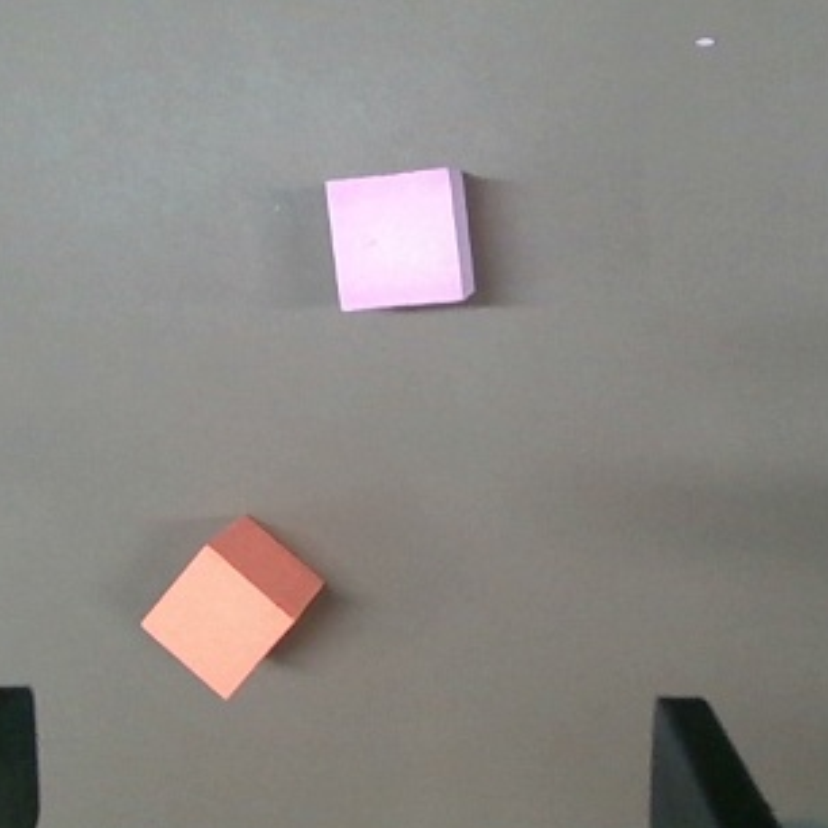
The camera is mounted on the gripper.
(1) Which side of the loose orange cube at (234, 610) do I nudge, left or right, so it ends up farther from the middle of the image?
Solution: right
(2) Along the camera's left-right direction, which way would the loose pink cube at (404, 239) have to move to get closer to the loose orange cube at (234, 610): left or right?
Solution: left
